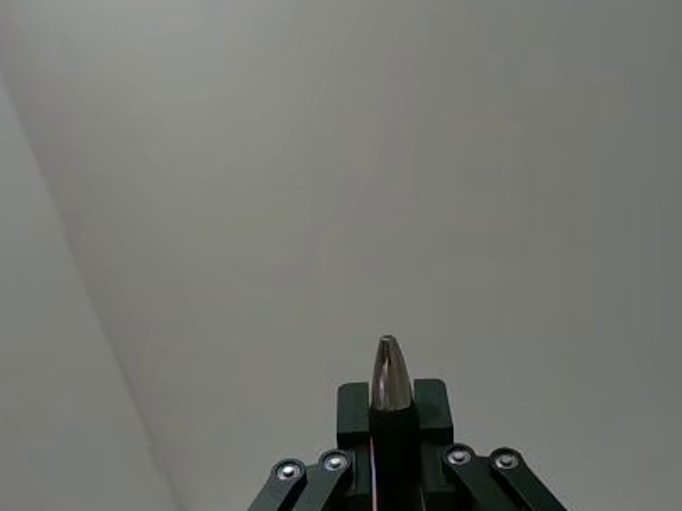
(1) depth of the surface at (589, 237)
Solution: It's 32.2 cm away.
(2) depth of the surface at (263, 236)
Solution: It's 52.6 cm away.
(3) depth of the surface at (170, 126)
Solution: It's 56.7 cm away.
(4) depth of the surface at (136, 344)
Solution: It's 79.1 cm away.
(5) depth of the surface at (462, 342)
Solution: It's 41.2 cm away.
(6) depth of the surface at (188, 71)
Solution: It's 52.0 cm away.
